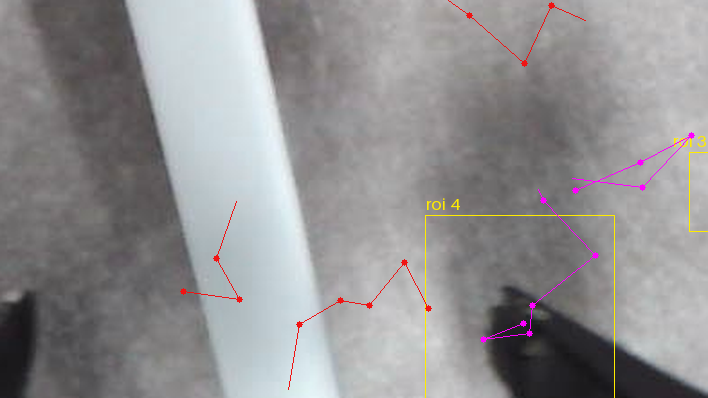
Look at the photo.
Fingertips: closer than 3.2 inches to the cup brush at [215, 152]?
yes
